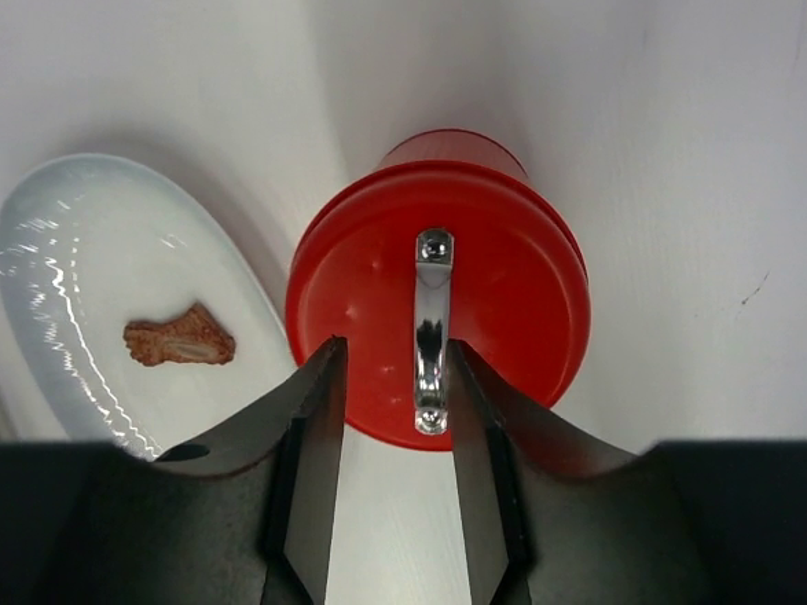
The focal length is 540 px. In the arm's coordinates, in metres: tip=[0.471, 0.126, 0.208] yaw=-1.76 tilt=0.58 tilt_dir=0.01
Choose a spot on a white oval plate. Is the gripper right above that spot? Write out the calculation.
White oval plate: pixel (103, 246)
Where the gripper would land: (405, 320)
Gap right in the image ≈ -0.222 m
Gap up in the image ≈ -0.020 m (as if seen from straight overhead; perspective puts the point's pixel above the landing spot)
Image right, in the arm's axes = (cos(yaw), sin(yaw)) = (cos(-1.76), sin(-1.76)) = (-0.188, -0.982)
Image up, in the arm's axes = (-sin(yaw), cos(yaw)) = (0.982, -0.188)
Move = gap right × image right + gap up × image up = -0.222 × (-0.188, -0.982) + (-0.020) × (0.982, -0.188) = (0.022, 0.222) m
New position = tip + move = (0.471, 0.126) + (0.022, 0.222) = (0.493, 0.348) m
Length of the move = √(0.022² + 0.222²) = 0.223 m
Lined up (within 0.02 m)? 0.223 ≥ 0.02, so no
